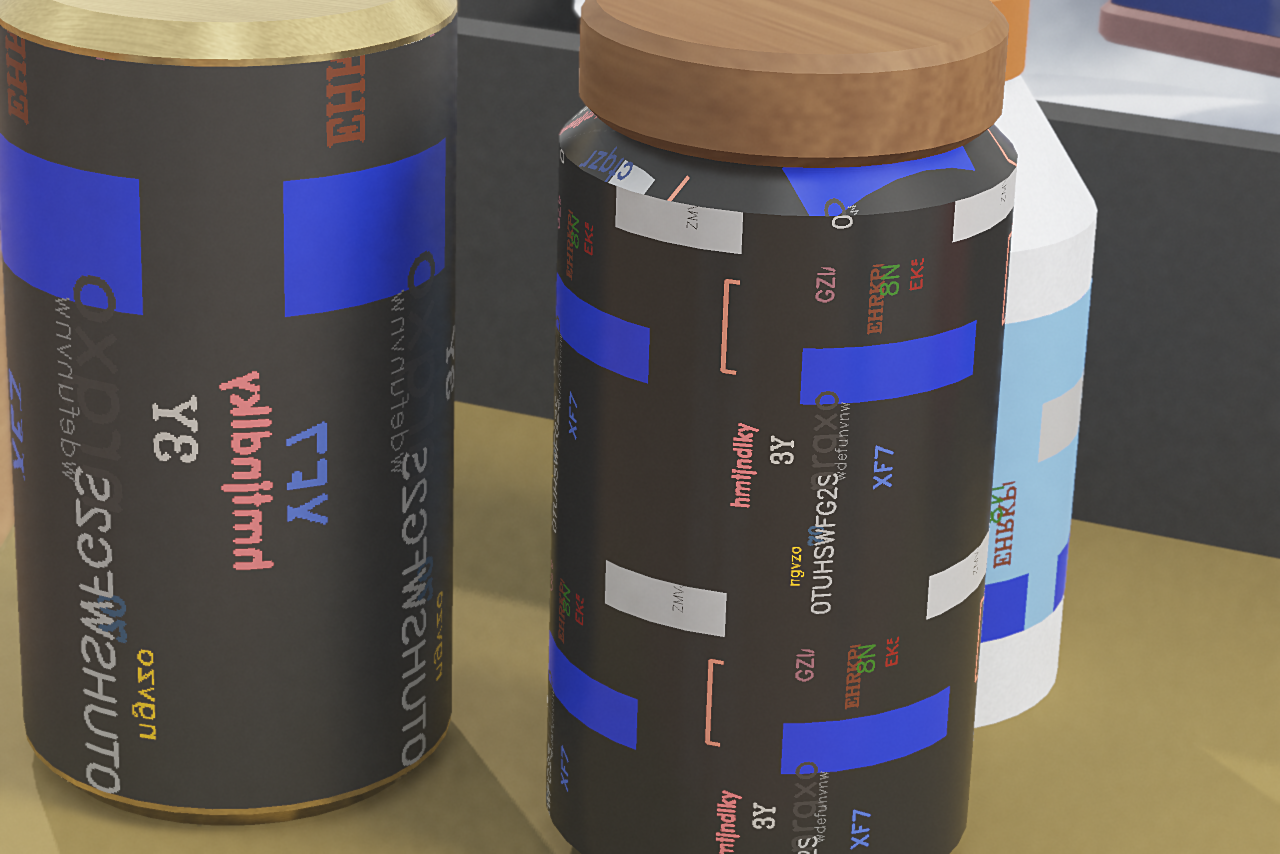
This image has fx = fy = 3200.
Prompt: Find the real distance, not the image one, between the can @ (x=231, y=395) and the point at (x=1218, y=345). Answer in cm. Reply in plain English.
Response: The actual distance between the can @ (x=231, y=395) and the point at (x=1218, y=345) is close to 20.1 cm.

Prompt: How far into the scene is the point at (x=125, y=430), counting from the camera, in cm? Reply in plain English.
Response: The camera sees the point at (x=125, y=430) at a depth of 44.8 cm.

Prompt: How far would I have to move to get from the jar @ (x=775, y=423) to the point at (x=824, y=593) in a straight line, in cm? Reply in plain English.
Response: From the jar @ (x=775, y=423) to the point at (x=824, y=593) it is 2.6 cm.

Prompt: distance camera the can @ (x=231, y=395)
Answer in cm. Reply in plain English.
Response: Relative to the camera, the can @ (x=231, y=395) sits at a depth of 44.5 cm.

